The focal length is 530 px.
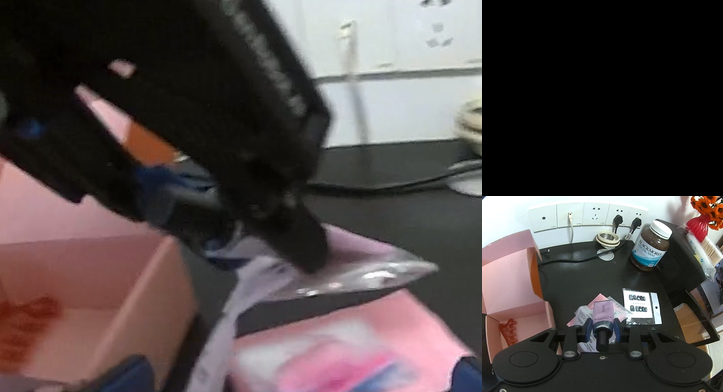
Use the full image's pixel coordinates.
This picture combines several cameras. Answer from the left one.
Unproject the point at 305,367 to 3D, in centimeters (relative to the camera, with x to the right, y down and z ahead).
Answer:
(3.2, 8.6, 25.1)

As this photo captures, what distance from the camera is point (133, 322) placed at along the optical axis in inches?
10.15

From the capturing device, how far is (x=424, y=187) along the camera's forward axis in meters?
0.402

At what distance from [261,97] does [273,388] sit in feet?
0.608

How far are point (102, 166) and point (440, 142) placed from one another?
383 mm

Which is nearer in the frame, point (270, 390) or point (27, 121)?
point (27, 121)

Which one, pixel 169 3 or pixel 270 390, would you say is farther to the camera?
pixel 270 390

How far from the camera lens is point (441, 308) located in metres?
0.276

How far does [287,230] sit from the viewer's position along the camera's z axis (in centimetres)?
14.5

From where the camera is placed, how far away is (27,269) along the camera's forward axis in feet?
1.174

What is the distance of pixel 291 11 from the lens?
0.472 m

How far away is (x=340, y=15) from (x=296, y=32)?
1.78 inches

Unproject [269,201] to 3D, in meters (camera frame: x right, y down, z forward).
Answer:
(0.007, 0.001, 0.128)

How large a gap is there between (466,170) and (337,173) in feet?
0.370

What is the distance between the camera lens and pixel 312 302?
0.312 m

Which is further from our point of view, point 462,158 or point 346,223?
point 462,158

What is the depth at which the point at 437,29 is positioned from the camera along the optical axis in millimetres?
435
